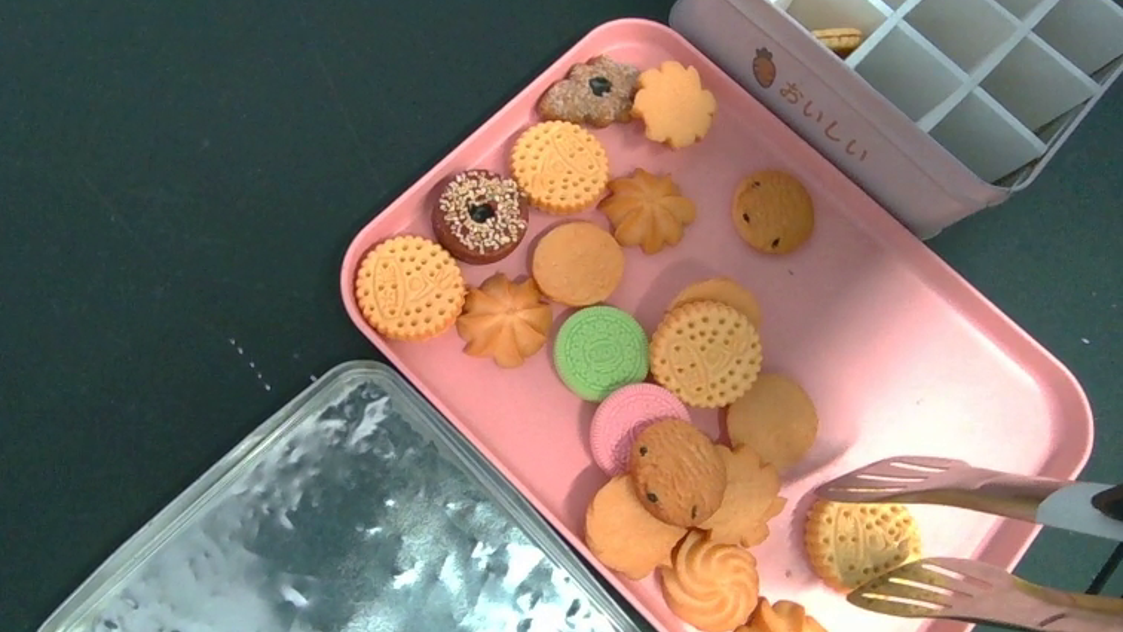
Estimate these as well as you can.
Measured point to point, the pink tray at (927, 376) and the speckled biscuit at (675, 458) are fourteen centimetres apart.
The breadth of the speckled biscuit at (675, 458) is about four centimetres.
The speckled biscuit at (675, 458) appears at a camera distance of twenty-six centimetres.
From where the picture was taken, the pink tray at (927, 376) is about thirty centimetres away.
